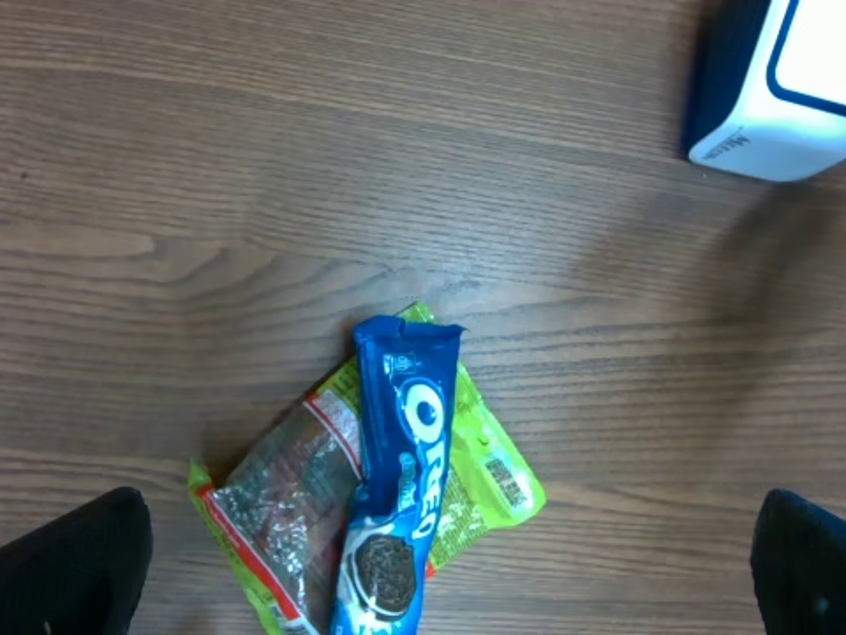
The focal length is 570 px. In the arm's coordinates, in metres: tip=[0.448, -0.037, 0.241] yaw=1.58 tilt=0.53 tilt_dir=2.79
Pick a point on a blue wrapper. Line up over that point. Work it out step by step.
Blue wrapper: pixel (408, 350)
Going straight down, the gripper lands at: (362, 399)
Gap right in the image ~ 0.022 m
Gap up in the image ~ 0.025 m
Image right, in the arm's axes = (cos(yaw), sin(yaw)) = (cos(1.58), sin(1.58)) = (-0.009, 1.000)
Image up, in the arm's axes = (-sin(yaw), cos(yaw)) = (-1.000, -0.009)
Move = gap right * image right + gap up * image up = 0.022 * (-0.009, 1.000) + 0.025 * (-1.000, -0.009) = (-0.025, 0.022) m
Target = tip + move = (0.448, -0.037) + (-0.025, 0.022) = (0.423, -0.015) m
Length of the move = sqrt((-0.025)**2 + 0.022**2) = 0.033 m
Already lined up (within 0.02 m)? 0.033 >= 0.02, so no
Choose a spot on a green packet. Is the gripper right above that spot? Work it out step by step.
Green packet: pixel (274, 514)
Going straight down, the gripper lands at: (362, 399)
Gap right in the image ~ -0.044 m
Gap up in the image ~ -0.060 m
Image right, in the arm's axes = (cos(yaw), sin(yaw)) = (cos(1.58), sin(1.58)) = (-0.009, 1.000)
Image up, in the arm's axes = (-sin(yaw), cos(yaw)) = (-1.000, -0.009)
Move = gap right * image right + gap up * image up = -0.044 * (-0.009, 1.000) + (-0.060) * (-1.000, -0.009) = (0.060, -0.043) m
Target = tip + move = (0.448, -0.037) + (0.060, -0.043) = (0.508, -0.080) m
Length of the move = sqrt(0.060**2 + (-0.043)**2) = 0.074 m
Lined up (within 0.02 m)? 0.074 >= 0.02, so no
